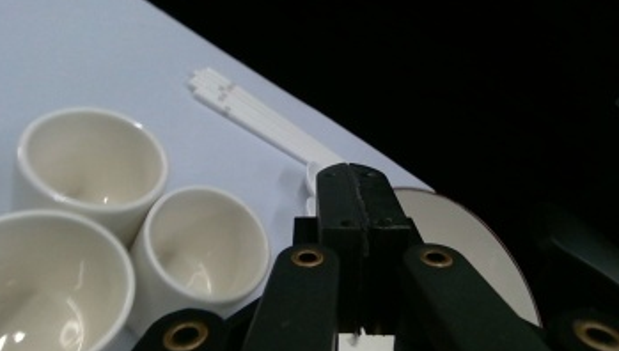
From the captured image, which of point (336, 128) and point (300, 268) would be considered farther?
point (336, 128)

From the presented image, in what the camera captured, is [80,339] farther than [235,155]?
No

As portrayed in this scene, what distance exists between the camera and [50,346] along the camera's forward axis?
17.5 centimetres

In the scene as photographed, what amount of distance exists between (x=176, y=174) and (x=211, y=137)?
5.6 cm

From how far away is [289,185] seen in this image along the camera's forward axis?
0.342 meters

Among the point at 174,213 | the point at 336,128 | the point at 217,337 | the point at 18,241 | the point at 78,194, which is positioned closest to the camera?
the point at 217,337

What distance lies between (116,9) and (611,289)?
1.731 ft

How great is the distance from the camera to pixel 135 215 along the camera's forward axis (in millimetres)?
175

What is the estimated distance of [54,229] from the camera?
0.503 feet

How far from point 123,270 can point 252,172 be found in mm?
182

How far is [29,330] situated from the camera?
17.5 centimetres

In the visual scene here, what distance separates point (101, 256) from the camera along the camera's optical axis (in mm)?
159

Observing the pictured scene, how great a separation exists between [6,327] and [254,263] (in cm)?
11.2

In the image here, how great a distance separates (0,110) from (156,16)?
20.1 cm

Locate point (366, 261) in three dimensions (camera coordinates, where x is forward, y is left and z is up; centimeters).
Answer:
(8.0, -1.2, -1.8)

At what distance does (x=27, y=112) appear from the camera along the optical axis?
25.0 cm

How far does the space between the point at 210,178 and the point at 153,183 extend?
107mm

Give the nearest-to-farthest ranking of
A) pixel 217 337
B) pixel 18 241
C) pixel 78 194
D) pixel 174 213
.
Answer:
pixel 217 337 < pixel 18 241 < pixel 174 213 < pixel 78 194

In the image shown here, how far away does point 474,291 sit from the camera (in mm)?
63

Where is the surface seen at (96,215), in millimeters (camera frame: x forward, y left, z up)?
(162, 89, -17)

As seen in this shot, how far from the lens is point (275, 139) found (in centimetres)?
36.4

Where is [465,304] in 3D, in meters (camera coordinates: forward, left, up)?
(0.061, -0.025, -0.020)

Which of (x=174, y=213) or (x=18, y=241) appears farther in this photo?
(x=174, y=213)
